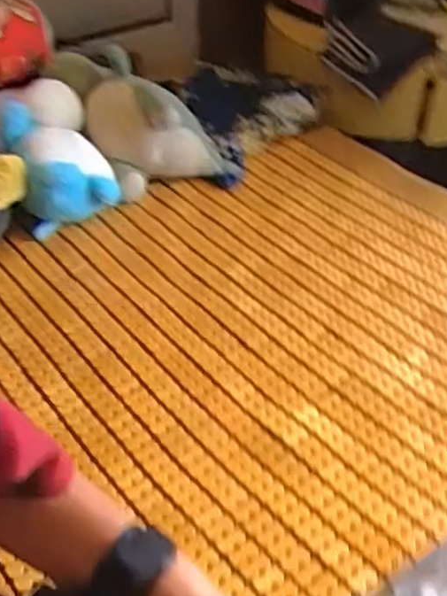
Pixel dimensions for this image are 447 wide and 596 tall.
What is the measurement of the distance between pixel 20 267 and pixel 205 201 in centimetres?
30.7

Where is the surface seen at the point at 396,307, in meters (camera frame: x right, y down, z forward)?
(0.227, 0.013, 0.914)

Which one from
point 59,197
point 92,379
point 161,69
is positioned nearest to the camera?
point 92,379

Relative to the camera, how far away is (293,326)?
887mm

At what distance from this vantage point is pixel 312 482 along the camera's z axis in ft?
2.301

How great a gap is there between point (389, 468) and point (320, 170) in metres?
0.622

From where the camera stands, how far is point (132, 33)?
1489 mm

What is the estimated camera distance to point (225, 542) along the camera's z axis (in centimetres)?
65.2

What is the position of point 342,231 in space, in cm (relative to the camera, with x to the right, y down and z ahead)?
(17.9, -9.9, 106.4)

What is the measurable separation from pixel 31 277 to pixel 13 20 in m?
0.444

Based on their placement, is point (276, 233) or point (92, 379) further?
point (276, 233)

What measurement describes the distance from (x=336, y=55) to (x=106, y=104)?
441 mm

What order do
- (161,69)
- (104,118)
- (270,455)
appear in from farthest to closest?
(161,69) > (104,118) > (270,455)

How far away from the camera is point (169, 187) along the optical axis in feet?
3.756

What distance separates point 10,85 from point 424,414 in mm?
823

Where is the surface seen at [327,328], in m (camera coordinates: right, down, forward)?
(0.131, 0.039, 0.878)

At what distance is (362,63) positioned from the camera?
1.305 metres

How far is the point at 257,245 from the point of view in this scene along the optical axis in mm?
1044

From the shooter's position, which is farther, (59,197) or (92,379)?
(59,197)

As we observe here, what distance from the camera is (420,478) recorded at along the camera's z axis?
69.8 cm

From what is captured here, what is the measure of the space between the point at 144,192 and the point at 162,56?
0.502m

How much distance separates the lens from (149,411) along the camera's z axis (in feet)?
2.585

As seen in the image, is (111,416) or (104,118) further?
(104,118)
